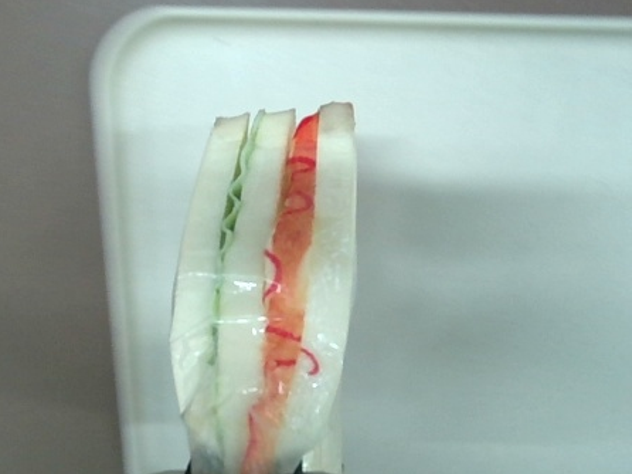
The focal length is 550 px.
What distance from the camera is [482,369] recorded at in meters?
0.28

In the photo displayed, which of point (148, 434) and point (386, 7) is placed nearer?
point (386, 7)

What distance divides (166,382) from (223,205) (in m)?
0.17

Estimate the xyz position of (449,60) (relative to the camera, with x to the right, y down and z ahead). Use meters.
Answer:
(0.057, -0.076, 0.243)

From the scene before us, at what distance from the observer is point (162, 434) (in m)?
0.29

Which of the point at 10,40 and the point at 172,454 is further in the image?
the point at 172,454

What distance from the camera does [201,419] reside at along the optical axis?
12.6cm

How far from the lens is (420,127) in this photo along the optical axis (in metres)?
0.25

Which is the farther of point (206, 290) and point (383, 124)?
point (383, 124)

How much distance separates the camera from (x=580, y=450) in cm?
29.3

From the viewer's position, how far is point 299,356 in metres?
0.13

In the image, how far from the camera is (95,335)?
279mm

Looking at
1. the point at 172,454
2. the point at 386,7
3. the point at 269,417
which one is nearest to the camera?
the point at 269,417

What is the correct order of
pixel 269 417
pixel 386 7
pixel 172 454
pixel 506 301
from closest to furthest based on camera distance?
pixel 269 417 → pixel 386 7 → pixel 506 301 → pixel 172 454

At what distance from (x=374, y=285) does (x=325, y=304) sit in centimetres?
13.9

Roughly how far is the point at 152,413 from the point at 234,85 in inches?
6.85

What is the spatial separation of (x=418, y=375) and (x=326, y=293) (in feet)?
0.55

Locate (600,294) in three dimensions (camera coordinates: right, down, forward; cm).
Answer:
(13.8, 2.8, 27.0)

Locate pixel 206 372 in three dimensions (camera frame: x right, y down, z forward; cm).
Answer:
(-2.6, 3.2, 12.7)

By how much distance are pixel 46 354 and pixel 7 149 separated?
0.11m

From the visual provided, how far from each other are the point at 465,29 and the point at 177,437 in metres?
0.25

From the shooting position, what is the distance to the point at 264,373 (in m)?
0.13

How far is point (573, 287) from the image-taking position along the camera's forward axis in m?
0.27
